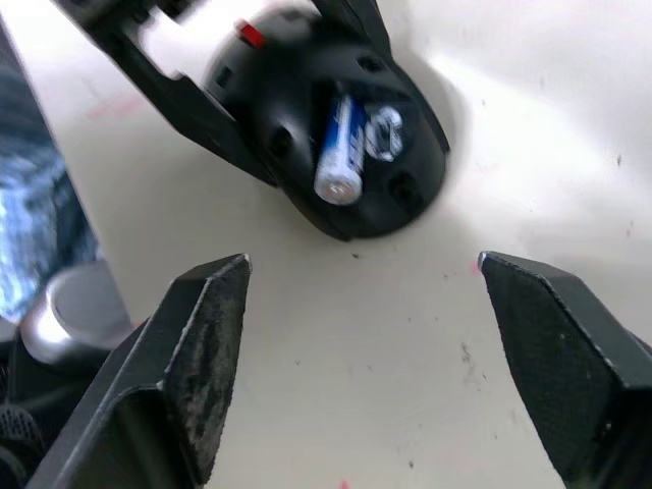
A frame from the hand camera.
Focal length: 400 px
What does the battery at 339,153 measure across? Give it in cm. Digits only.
1.4

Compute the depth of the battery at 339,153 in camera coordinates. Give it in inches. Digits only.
5.0

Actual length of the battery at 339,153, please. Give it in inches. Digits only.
1.5

